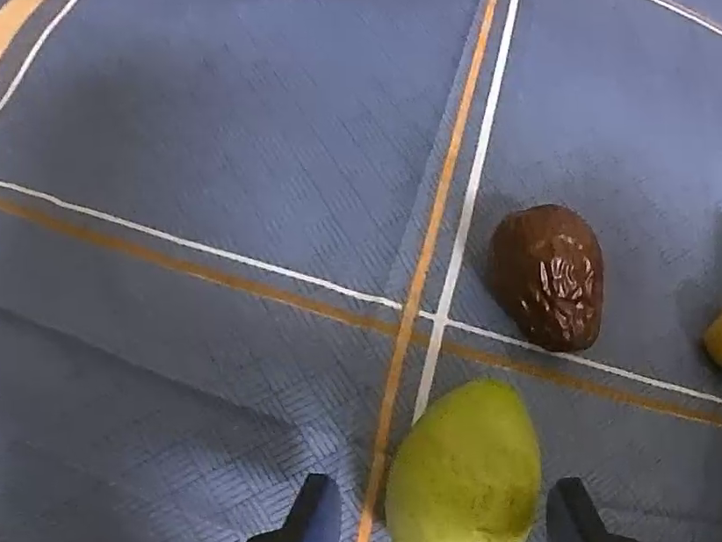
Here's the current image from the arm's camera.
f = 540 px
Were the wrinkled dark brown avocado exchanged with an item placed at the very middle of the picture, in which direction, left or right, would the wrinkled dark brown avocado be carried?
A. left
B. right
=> A. left
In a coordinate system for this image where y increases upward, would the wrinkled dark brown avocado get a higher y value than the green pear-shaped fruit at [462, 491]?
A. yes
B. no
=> A. yes
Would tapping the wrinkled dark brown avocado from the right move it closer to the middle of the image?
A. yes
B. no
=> A. yes
